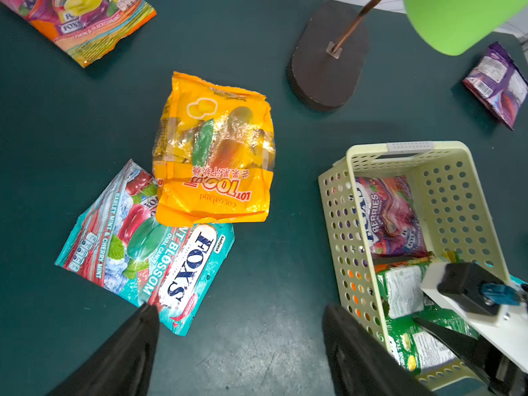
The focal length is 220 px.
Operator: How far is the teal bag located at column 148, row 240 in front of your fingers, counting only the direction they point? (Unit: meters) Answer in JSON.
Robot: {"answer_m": 0.139}
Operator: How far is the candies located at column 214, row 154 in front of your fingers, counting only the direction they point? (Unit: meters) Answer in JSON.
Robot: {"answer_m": 0.196}
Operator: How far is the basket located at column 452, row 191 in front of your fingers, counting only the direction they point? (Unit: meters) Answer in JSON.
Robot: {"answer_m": 0.231}
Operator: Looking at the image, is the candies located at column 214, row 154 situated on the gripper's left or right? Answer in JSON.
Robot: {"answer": "left"}
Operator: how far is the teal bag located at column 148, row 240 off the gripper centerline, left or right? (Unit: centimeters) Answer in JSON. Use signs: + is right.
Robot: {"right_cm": -10.6}
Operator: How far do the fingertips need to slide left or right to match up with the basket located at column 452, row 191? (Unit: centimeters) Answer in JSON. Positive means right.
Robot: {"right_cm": 31.6}
